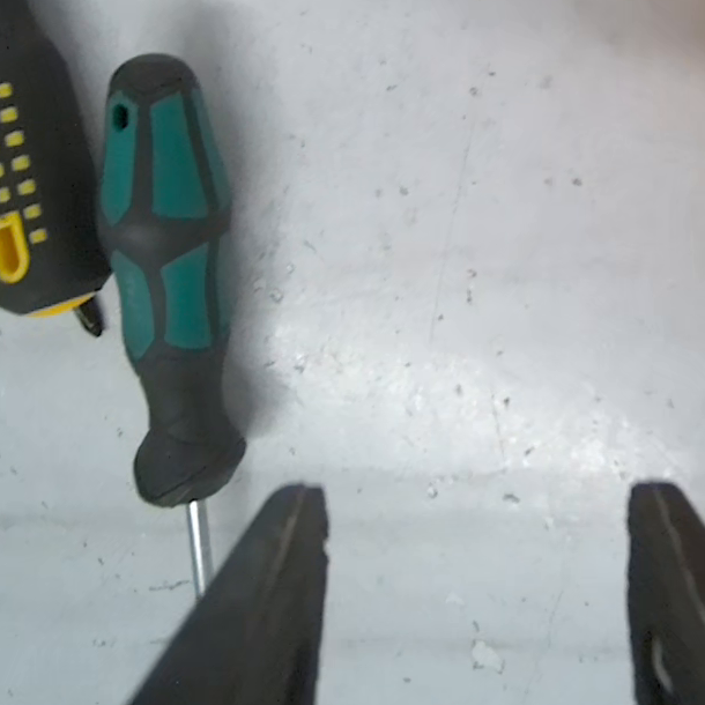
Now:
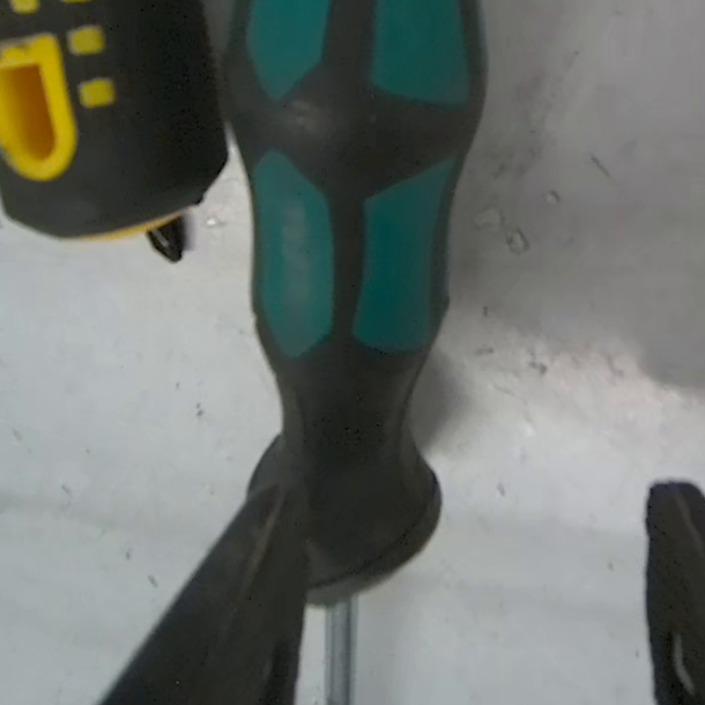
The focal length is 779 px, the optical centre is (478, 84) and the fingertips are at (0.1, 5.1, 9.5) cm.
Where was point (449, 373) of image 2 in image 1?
[252, 380]
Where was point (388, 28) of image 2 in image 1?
[160, 186]
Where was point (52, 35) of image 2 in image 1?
[16, 211]
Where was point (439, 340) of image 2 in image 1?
[231, 351]
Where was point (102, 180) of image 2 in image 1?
[43, 279]
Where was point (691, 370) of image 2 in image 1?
[376, 355]
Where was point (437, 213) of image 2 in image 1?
[205, 273]
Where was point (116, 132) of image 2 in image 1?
[48, 253]
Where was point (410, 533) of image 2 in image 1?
[214, 459]
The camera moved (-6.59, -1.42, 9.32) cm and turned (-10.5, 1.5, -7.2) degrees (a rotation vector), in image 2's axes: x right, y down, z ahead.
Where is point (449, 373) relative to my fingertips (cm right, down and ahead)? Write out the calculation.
Match in image 1: (252, 380)
Lens distortion: small
Corrected for the turn = (252, 380) rotated by (10.5, -1.5, 7.2) degrees = (216, 198)
Shift in x = 216 - 449 = -233 px
Pixels from centre = 216 - 478 = -262 px
Depth = (focal length * move right - pixels from centre * move ahead) / shift = (779 * (-6.59) - (-262) * 9.32) / (-233) = (-5133.61 - (-2441.84)) / (-233) = -2691.77 / (-233) = 11.6 cm
Right of the camera ≈ -0.4 cm
Down from the camera ≈ 4.0 cm
Offset = (right, down, depth) - fingertips = (-0.4, 4.0, 11.6) - (0.1, 5.1, 9.5) = (-0.5, -1.1, 2.1) cm
Between the fingers? no
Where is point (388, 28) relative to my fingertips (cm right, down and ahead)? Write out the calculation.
Match in image 1: (160, 186)
Lens distortion: small
Corrected for the turn = (160, 186) rotated by (10.5, -1.5, 7.2) degrees = (135, 1)
Shift in x = 135 - 388 = -253 px
Pixels from centre = 135 - 478 = -343 px
Depth = (focal length * move right - pixels from centre * move ahead) / shift = (779 * (-6.59) - (-343) * 9.32) / (-253) = (-5133.61 - (-3196.76)) / (-253) = -1936.85 / (-253) = 7.7 cm
Right of the camera = (x - centre x) * depth / focal length = (388 - 478) * 7.7 / 779 = -0.9 cm
Down from the camera = (y - centre y) * depth / focal length = (28 - 84) * 7.7 / 779 = -0.6 cm
Offset = (right, down, depth) - fingertips = (-0.9, -0.6, 7.7) - (0.1, 5.1, 9.5) = (-1.0, -5.7, -1.8) cm
Between the fingers? no
